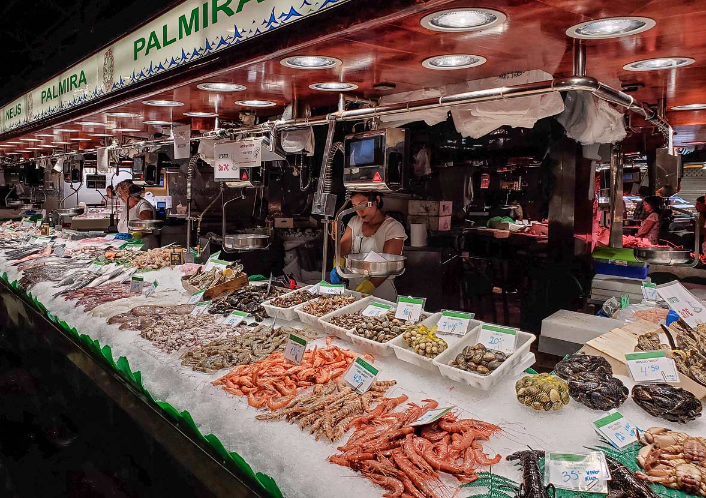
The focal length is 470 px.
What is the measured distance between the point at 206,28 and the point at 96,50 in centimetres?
204

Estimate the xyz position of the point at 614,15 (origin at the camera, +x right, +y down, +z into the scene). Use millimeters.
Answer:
(1025, -915, 1855)

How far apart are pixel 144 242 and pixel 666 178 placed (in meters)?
6.89

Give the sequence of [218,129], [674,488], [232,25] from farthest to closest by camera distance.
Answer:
[218,129], [232,25], [674,488]

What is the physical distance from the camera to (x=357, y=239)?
4.94 m

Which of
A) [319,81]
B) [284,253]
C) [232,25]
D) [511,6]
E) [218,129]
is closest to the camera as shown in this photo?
[511,6]

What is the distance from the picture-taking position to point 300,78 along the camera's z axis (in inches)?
123

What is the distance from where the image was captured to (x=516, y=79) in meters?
2.84

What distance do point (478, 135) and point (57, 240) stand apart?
609 centimetres

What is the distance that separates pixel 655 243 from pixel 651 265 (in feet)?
5.78

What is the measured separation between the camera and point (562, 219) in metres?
5.45

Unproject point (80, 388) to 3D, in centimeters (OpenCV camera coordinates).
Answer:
(-196, 100, 340)

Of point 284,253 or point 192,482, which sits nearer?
point 192,482

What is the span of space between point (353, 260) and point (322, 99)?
165 centimetres

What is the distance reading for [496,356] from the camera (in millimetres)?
2125

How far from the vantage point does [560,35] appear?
2.13 m

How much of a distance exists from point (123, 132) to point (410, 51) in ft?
16.9

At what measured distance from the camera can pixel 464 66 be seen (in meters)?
2.71

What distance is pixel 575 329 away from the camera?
2.96 meters

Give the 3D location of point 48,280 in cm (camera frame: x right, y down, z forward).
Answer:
(-284, 29, 442)

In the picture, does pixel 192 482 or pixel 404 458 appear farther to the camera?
pixel 192 482

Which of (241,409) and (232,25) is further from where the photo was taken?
(232,25)

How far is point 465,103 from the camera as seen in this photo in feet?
7.90
